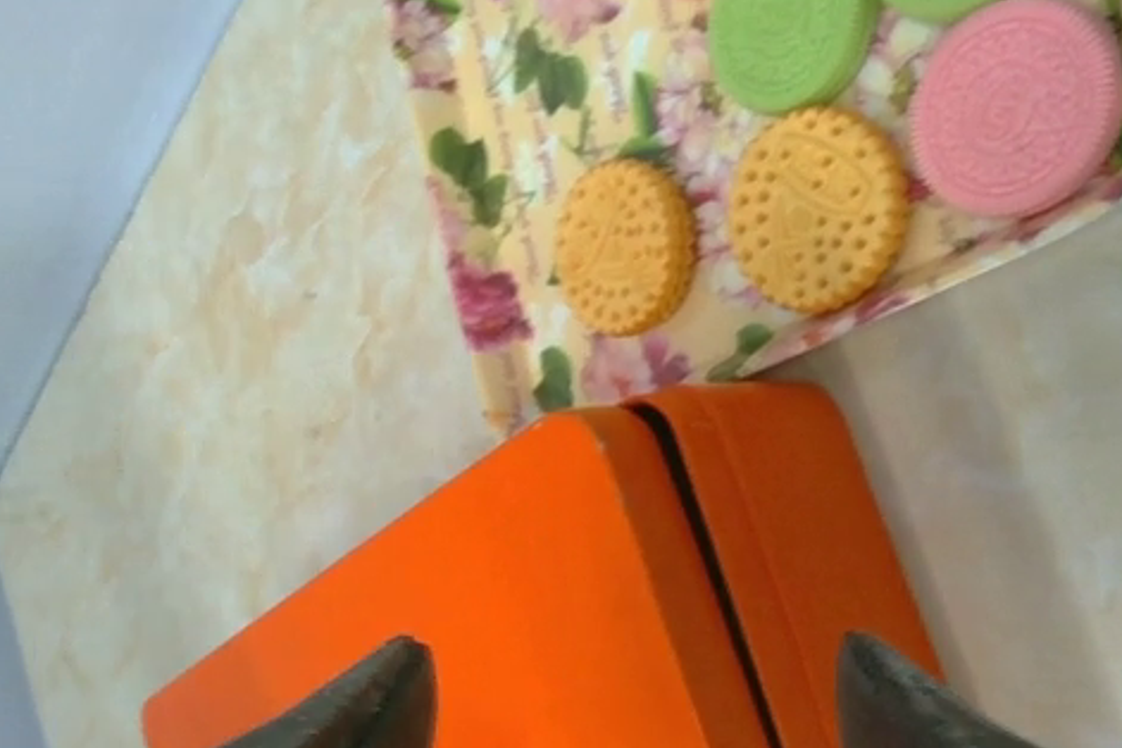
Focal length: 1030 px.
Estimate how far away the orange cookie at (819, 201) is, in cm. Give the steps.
True size ≈ 4.8 cm
Endpoints: (819, 108), (819, 313)
Size in pixels = 313 - 108 = 205 px
Distance from the camera = focal length · true size / size in pixels = 1030 · 4.8 / 205 = 24.1 cm
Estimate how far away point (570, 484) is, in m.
0.22
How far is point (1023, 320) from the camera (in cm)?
23.1
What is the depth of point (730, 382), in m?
0.27
